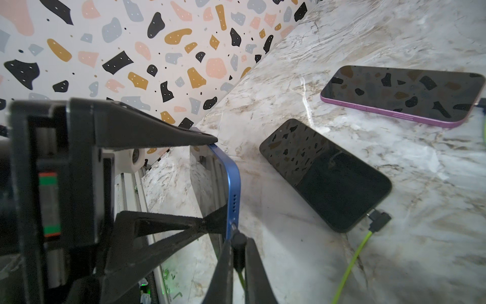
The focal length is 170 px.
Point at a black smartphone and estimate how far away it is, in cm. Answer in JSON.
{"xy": [341, 186], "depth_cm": 17.8}
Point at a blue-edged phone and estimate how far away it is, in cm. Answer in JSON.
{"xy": [215, 172], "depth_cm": 13.1}
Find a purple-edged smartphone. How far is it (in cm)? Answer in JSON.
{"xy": [431, 97], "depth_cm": 18.5}
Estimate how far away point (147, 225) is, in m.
0.146
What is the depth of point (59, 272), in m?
0.088
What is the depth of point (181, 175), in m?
0.322
